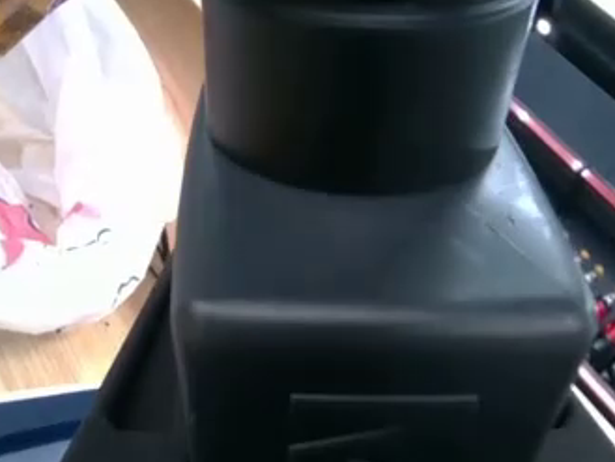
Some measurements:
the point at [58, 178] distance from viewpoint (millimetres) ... 361
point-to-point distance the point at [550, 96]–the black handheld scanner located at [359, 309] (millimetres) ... 3207
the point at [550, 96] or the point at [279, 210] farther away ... point at [550, 96]
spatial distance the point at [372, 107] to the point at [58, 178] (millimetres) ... 341
